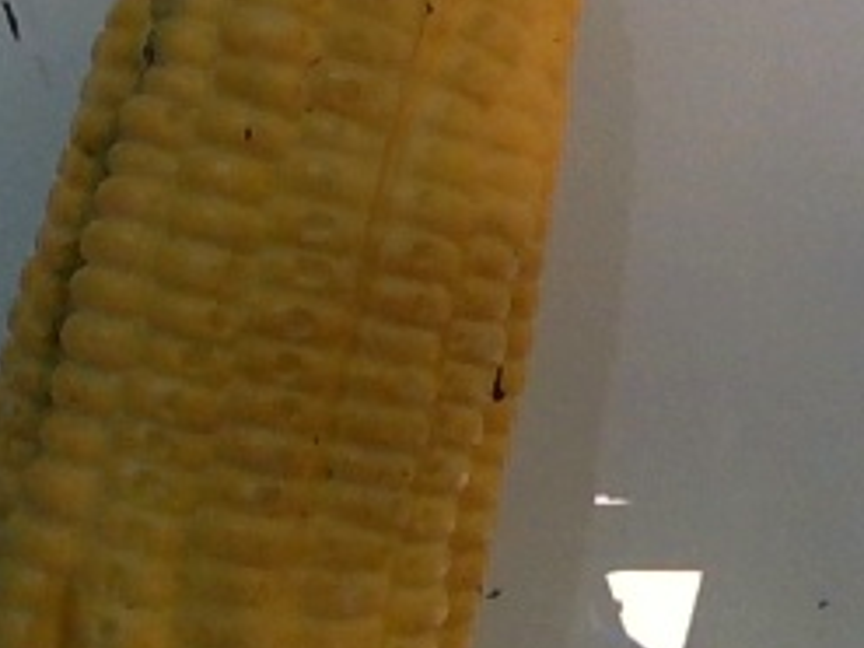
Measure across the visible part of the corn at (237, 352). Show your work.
Actual size ≈ 4.6 cm
Endpoints: (14, 308), (515, 407)
Size in the image = √((515 - 14)² + (407 - 308)²) = 511 px
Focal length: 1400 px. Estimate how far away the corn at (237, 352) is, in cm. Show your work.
Depth = focal length · actual size / size in the image = 1400 · 4.6 / 511 = 12.6 cm
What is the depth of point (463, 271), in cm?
12.2
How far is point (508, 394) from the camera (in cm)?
12.9
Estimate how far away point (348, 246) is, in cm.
11.9
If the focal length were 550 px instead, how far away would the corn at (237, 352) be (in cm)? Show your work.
Depth = focal length · actual size / size in the image = 550 · 4.6 / 511 = 5.0 cm
